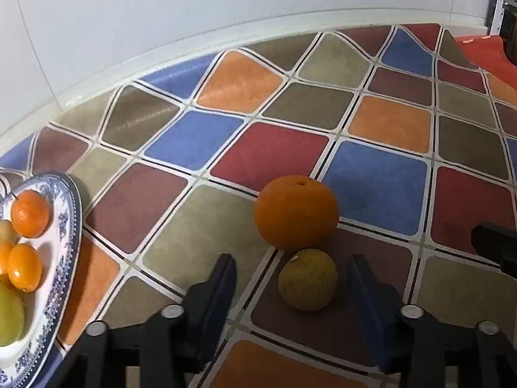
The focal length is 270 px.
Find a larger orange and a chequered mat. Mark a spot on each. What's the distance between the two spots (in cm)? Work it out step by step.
Larger orange: pixel (296, 211), depth ≈ 12.5 cm
Chequered mat: pixel (383, 174), depth ≈ 17.8 cm
Gap in the image plane ≈ 6.4 cm
Depth gap = 17.8 - 12.5 = 5.3 cm
Straight-line distance = √(gap in the image plane² + depth gap²) = √(6.4² + 5.3²) = 8.3 cm
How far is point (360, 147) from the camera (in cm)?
19.7
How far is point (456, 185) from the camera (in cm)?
16.8
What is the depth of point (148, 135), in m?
0.225
